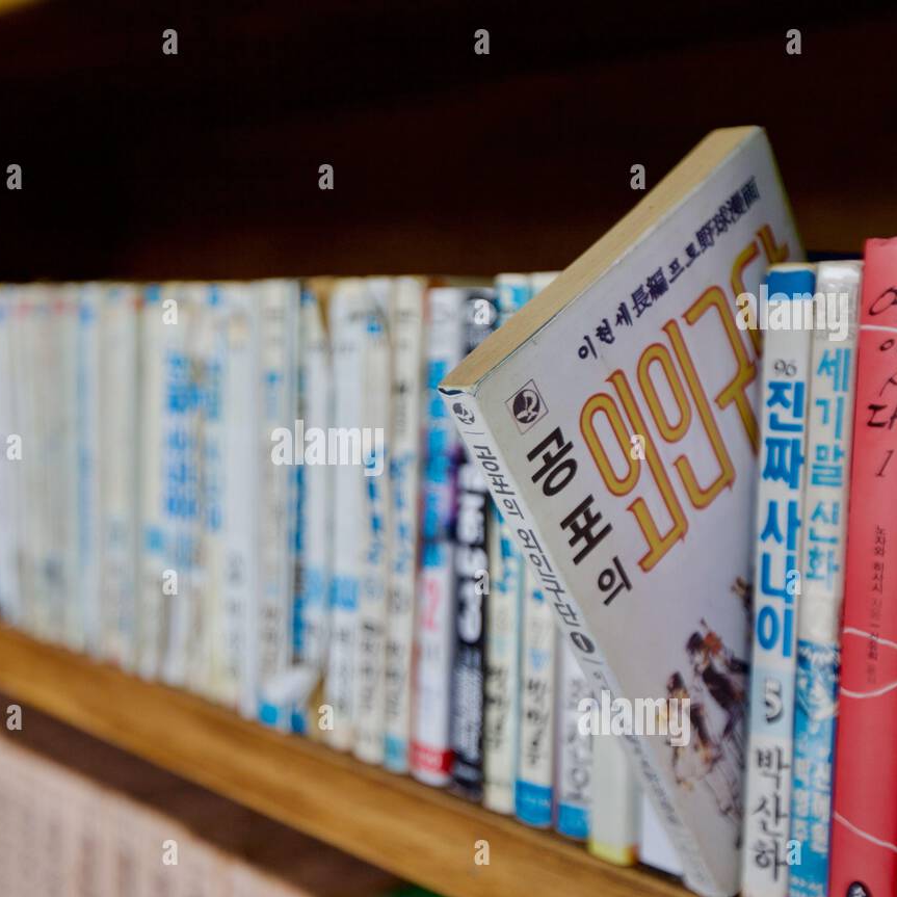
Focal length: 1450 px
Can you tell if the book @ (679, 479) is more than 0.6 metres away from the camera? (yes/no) no
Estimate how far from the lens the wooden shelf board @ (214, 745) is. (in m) 0.615 metres
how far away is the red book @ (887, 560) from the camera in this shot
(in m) 0.436 metres
